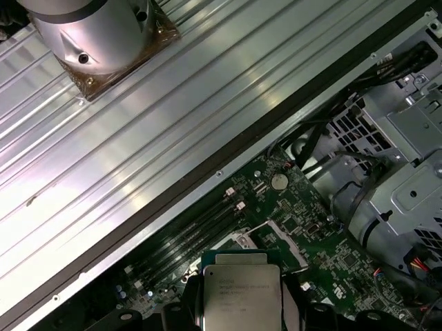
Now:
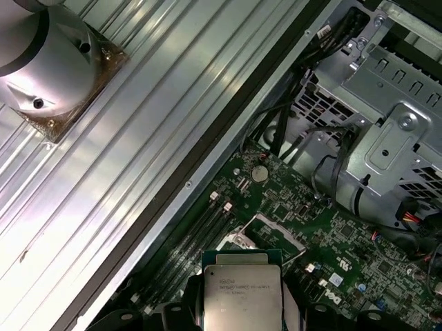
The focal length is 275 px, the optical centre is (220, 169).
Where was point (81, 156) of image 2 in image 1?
[110, 120]
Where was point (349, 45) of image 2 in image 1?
[406, 78]
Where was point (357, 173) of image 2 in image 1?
[380, 206]
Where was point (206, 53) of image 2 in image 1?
[256, 51]
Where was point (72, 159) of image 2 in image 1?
[101, 120]
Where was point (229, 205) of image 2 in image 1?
[242, 205]
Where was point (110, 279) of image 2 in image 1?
[120, 245]
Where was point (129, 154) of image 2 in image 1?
[156, 129]
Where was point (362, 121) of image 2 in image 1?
[398, 157]
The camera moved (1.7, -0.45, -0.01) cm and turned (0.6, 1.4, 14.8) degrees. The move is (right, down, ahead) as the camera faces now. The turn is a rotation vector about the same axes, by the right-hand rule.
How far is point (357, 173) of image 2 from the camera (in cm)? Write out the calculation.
Same point in image 1: (380, 206)
Lens distortion: small
Without the rotation = (380, 206) rotated by (-0.6, -1.4, -14.8) degrees = (376, 168)
Parallax in x = 376 - 357 = 19 px
Pixels from centre = 376 - 220 = 156 px
Depth = (focal length × move right - pixels from centre × move ahead) / parallax = (275 × 1.7 - 156 × (-0.01)) / 19 = (467.5 - (-1.56)) / 19 = 469.06 / 19 = 24.7 cm
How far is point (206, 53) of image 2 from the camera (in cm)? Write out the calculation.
Same point in image 1: (256, 51)
Lens distortion: small
Without the rotation = (256, 51) rotated by (-0.6, -1.4, -14.8) degrees = (218, 50)
Parallax in x = 218 - 206 = 12 px
Pixels from centre = 218 - 220 = -2 px
Depth = (focal length × move right - pixels from centre × move ahead) / parallax = (275 × 1.7 - (-2) × (-0.01)) / 12 = (467.5 - 0.02) / 12 = 467.48 / 12 = 39.0 cm
